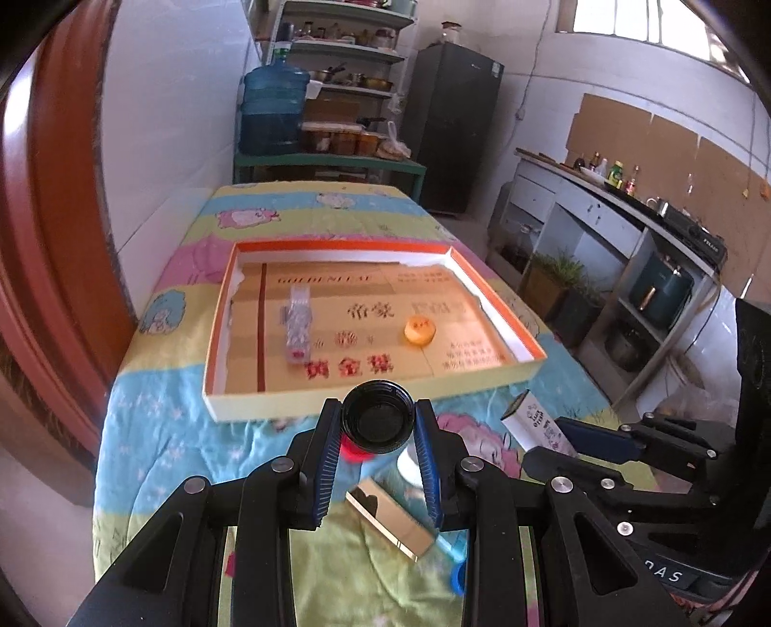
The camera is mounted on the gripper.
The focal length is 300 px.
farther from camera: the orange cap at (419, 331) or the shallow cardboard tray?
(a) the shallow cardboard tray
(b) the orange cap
b
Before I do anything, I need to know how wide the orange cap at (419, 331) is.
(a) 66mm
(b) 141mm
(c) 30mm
c
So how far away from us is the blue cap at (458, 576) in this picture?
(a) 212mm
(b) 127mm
b
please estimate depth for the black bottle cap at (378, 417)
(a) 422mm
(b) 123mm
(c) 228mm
b
